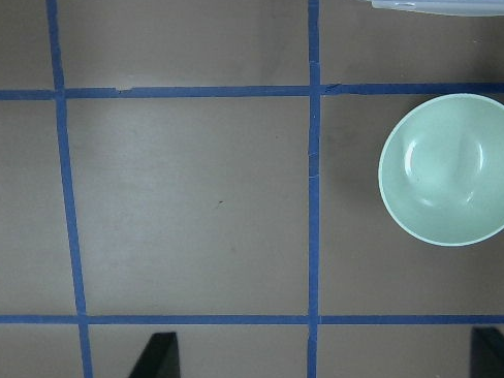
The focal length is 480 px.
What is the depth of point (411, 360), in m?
0.510
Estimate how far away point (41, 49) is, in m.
0.449
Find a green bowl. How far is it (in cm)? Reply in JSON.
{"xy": [457, 166], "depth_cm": 46.0}
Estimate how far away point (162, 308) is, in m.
0.502
